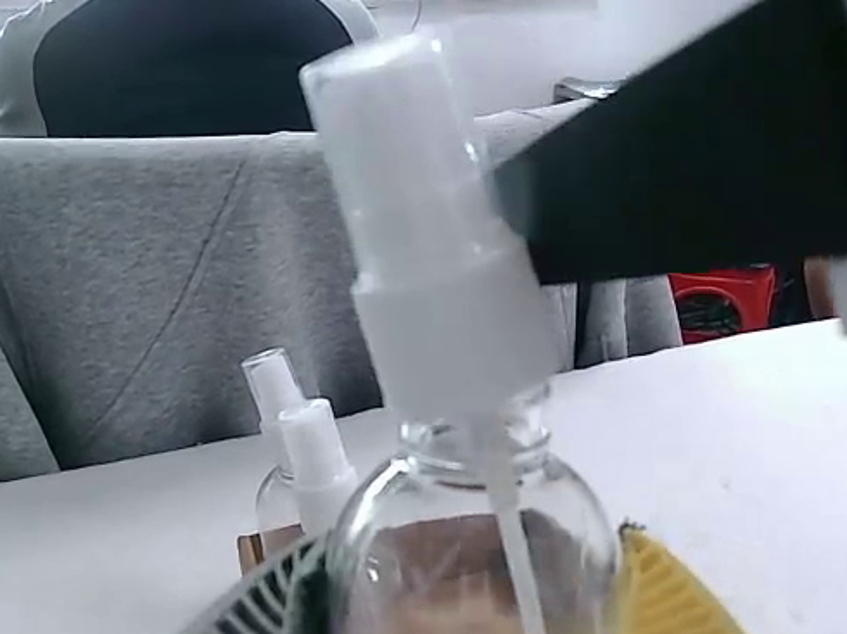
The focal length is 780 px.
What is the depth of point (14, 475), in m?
0.51
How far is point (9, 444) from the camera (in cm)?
50.4
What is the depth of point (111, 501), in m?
0.48
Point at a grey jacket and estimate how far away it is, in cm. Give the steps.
Pixel: (80, 289)
Edges: (69, 141), (130, 456)
Size in the image = √((130 − 69)² + (456 − 141)²) = 321 px
Actual size ≈ 20.8 cm
Distance = focal length × actual size / size in the image = 780 × 20.8 / 321 = 50.5 cm
